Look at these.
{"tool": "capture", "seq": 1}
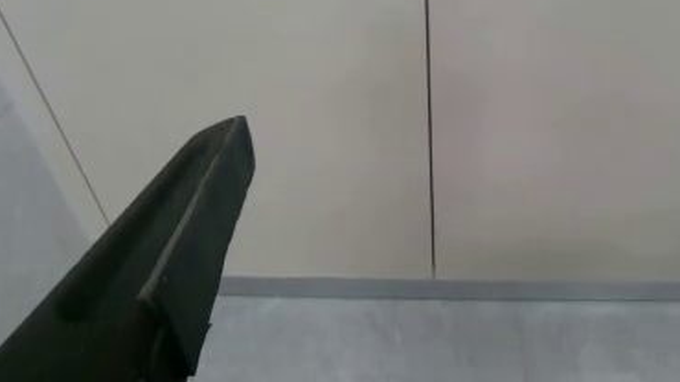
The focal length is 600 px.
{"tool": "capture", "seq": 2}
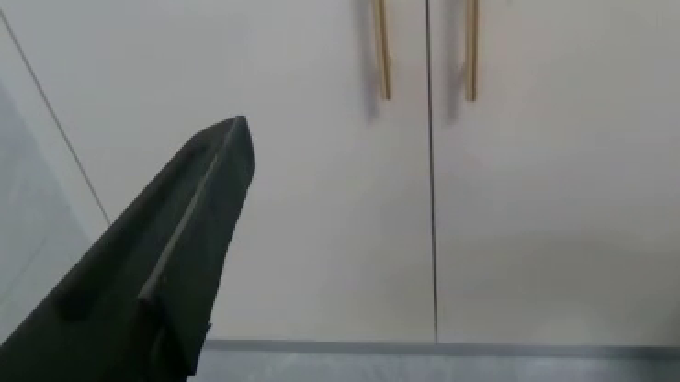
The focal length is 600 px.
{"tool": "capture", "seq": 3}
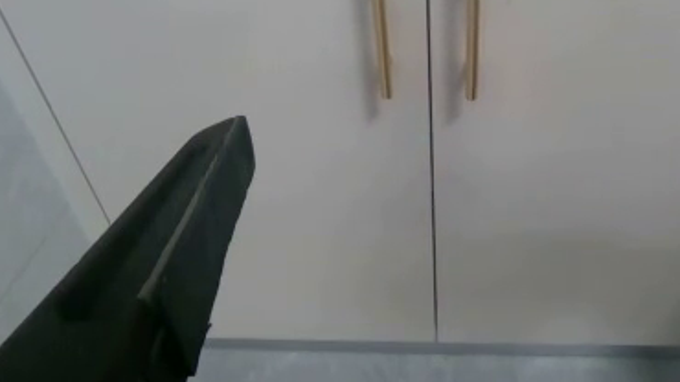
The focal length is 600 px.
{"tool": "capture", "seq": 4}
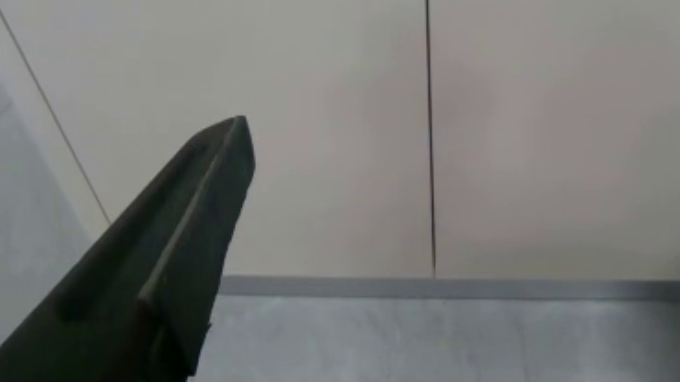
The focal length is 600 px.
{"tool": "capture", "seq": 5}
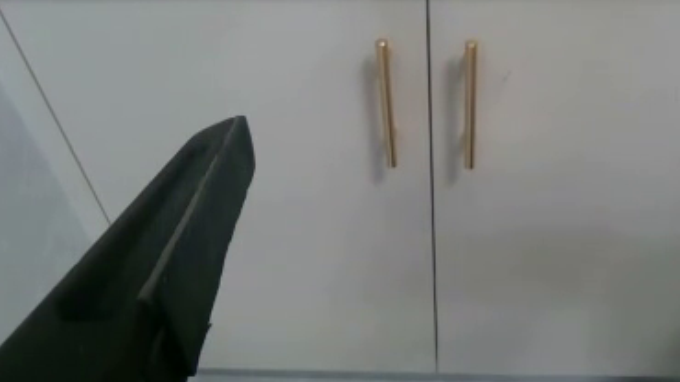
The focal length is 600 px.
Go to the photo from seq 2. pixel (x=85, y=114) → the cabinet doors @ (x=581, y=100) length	0.509 meters
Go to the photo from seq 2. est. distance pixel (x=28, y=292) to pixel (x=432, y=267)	0.453 meters
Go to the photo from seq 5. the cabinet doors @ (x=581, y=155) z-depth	0.603 meters
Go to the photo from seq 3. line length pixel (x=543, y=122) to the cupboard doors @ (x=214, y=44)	0.328 meters
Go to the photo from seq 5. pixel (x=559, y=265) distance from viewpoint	0.729 meters
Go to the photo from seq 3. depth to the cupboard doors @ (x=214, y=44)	0.581 meters
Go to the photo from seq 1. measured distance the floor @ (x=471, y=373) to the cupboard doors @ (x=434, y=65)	0.437 meters
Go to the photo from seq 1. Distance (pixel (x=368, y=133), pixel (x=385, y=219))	0.127 meters
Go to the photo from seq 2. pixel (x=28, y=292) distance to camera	0.710 meters
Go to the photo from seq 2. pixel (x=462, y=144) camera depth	0.620 meters
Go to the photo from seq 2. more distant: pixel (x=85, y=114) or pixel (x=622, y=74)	pixel (x=85, y=114)
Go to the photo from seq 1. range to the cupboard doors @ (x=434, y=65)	0.562 meters
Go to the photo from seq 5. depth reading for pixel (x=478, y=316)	0.822 meters
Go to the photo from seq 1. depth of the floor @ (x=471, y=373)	0.792 meters
